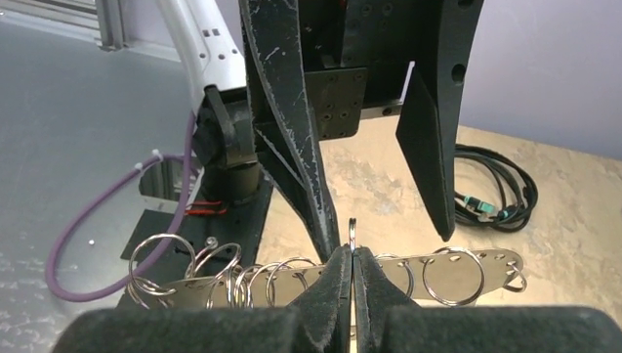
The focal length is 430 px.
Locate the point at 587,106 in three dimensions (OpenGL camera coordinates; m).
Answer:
(0.493, 0.125, -0.699)

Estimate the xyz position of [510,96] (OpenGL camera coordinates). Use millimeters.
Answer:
(350, 141, -707)

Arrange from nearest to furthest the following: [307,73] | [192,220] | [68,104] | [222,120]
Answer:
[307,73] < [222,120] < [192,220] < [68,104]

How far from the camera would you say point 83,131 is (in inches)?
22.28

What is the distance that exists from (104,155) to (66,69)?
0.198 m

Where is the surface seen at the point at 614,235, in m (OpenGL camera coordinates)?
(0.458, -0.089, -0.590)

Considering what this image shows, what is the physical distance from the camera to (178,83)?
670 millimetres

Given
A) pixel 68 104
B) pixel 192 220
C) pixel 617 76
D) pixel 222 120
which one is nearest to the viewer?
pixel 222 120

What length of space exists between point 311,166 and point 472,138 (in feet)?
1.958

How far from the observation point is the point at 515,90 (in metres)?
0.699

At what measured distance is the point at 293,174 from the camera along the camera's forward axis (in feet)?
0.662

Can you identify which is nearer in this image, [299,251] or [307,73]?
[307,73]

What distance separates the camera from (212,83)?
427 millimetres

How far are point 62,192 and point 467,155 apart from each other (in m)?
0.545

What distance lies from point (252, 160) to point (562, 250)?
43.8 cm

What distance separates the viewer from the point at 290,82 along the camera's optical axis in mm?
176

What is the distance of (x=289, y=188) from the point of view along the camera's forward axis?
0.208m

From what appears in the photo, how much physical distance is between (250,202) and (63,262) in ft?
0.631

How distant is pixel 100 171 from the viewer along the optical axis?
0.524 m

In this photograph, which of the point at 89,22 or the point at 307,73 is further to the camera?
the point at 89,22

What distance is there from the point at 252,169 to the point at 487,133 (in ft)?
1.498

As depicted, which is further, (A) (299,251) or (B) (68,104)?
(B) (68,104)

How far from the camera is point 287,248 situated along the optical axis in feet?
1.616
